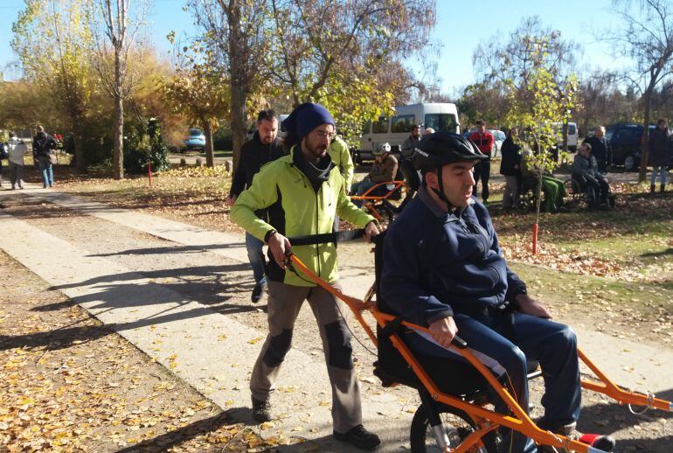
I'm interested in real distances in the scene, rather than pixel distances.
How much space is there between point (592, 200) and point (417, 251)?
39.7 feet

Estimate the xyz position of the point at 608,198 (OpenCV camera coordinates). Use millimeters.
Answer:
(6308, -658, 13883)

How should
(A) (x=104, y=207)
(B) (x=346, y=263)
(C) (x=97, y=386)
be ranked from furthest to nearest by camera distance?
(A) (x=104, y=207) > (B) (x=346, y=263) > (C) (x=97, y=386)

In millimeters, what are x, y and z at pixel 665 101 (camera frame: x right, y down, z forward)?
(14554, -5547, 26500)

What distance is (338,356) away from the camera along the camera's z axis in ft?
12.4

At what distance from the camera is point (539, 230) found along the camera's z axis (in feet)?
38.9

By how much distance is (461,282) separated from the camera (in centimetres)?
295

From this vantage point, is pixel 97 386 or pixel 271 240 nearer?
pixel 271 240

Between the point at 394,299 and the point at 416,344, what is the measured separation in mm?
279

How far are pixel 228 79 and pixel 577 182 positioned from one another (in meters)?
9.33

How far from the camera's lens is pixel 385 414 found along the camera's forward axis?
167 inches

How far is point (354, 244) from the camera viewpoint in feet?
34.4

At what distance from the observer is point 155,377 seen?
5023 millimetres

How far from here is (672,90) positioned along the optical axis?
82.1ft

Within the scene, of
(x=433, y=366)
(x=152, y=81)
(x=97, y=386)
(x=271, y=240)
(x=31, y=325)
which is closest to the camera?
(x=433, y=366)

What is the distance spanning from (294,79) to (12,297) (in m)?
9.19

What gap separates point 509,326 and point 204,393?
2.66 m

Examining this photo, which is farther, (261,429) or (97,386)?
(97,386)

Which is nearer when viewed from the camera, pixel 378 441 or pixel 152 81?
pixel 378 441

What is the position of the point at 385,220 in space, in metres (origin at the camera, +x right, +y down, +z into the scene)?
(0.91, -0.11, 11.23)

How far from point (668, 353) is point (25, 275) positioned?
319 inches

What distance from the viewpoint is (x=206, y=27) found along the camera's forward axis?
15734 mm

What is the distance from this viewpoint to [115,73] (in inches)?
915
